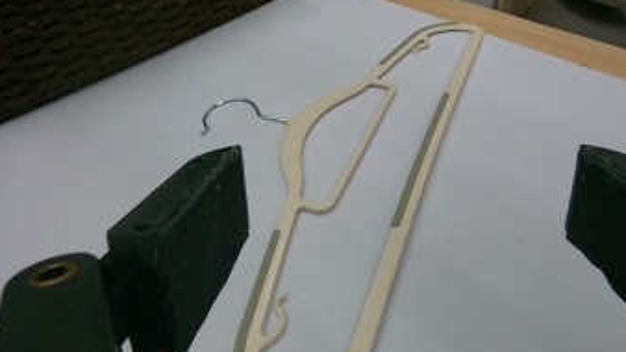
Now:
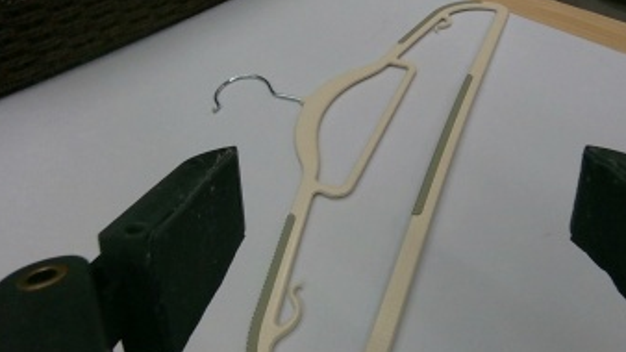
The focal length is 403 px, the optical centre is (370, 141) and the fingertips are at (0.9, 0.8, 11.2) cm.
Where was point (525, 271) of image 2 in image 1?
[502, 276]
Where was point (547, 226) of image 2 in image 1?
[522, 233]
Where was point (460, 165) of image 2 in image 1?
[437, 179]
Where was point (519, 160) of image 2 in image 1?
[494, 172]
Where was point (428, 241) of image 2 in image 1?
[407, 251]
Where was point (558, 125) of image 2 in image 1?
[530, 138]
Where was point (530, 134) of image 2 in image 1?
[504, 147]
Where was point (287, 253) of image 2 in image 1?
[272, 267]
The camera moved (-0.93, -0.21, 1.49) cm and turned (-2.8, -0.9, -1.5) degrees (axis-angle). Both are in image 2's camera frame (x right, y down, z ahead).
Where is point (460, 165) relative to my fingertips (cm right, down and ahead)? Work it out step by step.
Same point in image 1: (437, 179)
Lens distortion: small
With the camera's turn undone = (437, 179) rotated by (2.8, 0.9, 1.5) degrees = (443, 161)
Parallax in x = 443 - 460 = -17 px
Pixels from centre = 443 - 370 = 73 px
Depth = (focal length * move right - pixels from centre * move ahead) / parallax = (403 * (-0.93) - 73 * 1.49) / (-17) = (-374.79 - 108.77) / (-17) = -483.56 / (-17) = 28.4 cm
Right of the camera = (x - centre x) * depth / focal length = (460 - 370) * 28.4 / 403 = 6.3 cm
Down from the camera = (y - centre y) * depth / focal length = (165 - 141) * 28.4 / 403 = 1.7 cm
Offset = (right, down, depth) - fingertips = (6.3, 1.7, 28.4) - (0.9, 0.8, 11.2) = (5.4, 0.9, 17.2) cm
Between the fingers? no
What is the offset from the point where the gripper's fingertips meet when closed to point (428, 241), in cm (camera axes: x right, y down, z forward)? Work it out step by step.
Same point in image 1: (407, 251)
Lens distortion: small
With the camera's turn undone = (407, 251) rotated by (2.8, 0.9, 1.5) degrees = (410, 231)
Parallax in x = 410 - 428 = -18 px
Pixels from centre = 410 - 370 = 40 px
Depth = (focal length * move right - pixels from centre * move ahead) / parallax = (403 * (-0.93) - 40 * 1.49) / (-18) = (-374.79 - 59.6) / (-18) = -434.39 / (-18) = 24.1 cm
Right of the camera = (x - centre x) * depth / focal length = (428 - 370) * 24.1 / 403 = 3.5 cm
Down from the camera = (y - centre y) * depth / focal length = (241 - 141) * 24.1 / 403 = 6.0 cm
Offset = (right, down, depth) - fingertips = (3.5, 6.0, 24.1) - (0.9, 0.8, 11.2) = (2.6, 5.2, 12.9) cm
Between the fingers? no
